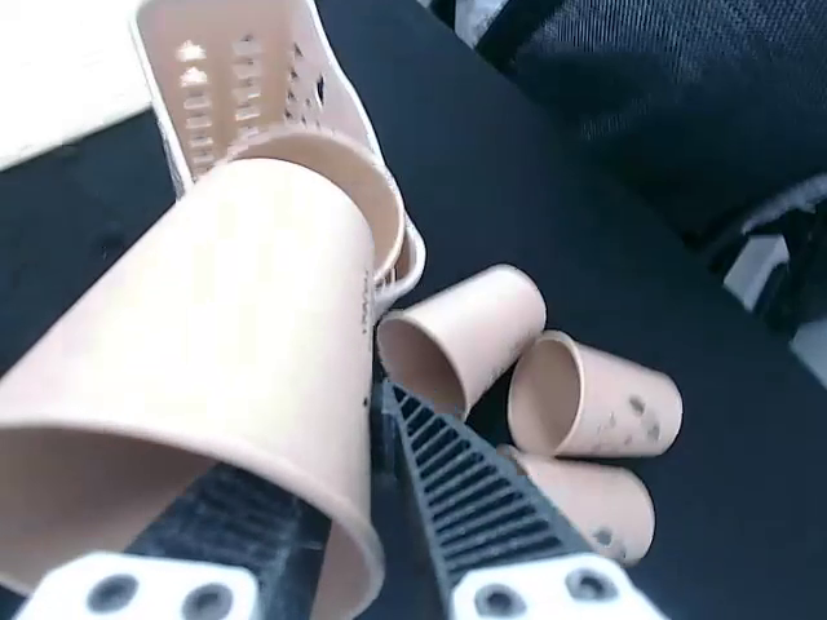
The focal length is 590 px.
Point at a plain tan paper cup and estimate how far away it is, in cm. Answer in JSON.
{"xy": [582, 401], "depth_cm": 32.2}
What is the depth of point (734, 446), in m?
0.415
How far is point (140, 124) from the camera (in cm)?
38.1
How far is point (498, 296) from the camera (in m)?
0.349
